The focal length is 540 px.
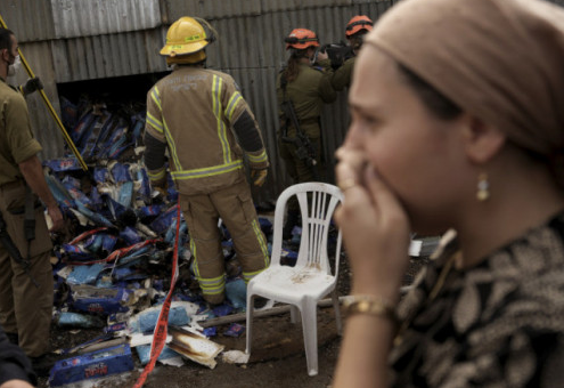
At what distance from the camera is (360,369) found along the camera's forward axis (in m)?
0.95

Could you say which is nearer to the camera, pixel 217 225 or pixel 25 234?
pixel 25 234

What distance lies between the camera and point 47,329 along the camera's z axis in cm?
425

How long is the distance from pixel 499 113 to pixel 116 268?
5.20 m

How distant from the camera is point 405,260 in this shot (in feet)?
3.29

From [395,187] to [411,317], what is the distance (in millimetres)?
291

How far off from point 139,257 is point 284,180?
97.1 inches

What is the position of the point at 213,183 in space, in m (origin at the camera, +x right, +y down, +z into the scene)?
(-0.61, -0.10, 4.74)

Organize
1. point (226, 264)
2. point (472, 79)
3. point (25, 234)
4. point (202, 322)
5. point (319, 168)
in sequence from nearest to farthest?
1. point (472, 79)
2. point (25, 234)
3. point (202, 322)
4. point (226, 264)
5. point (319, 168)

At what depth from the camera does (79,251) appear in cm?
577

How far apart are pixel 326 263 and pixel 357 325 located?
11.5 feet

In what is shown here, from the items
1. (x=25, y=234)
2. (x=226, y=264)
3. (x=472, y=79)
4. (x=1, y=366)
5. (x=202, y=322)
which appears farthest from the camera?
(x=226, y=264)

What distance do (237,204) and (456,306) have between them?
402cm

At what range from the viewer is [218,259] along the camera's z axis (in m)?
5.02

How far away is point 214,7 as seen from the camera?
22.2 feet

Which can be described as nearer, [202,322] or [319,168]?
[202,322]

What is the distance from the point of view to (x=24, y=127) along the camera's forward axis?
3861 mm

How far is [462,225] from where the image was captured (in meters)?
0.97

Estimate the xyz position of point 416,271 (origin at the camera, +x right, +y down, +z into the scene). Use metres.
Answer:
(1.40, 0.80, 5.74)

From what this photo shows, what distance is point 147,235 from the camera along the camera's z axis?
608cm

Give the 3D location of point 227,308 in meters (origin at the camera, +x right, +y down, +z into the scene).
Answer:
(-0.52, 1.09, 5.08)

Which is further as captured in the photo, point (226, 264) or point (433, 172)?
point (226, 264)

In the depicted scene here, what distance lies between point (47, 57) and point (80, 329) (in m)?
3.48
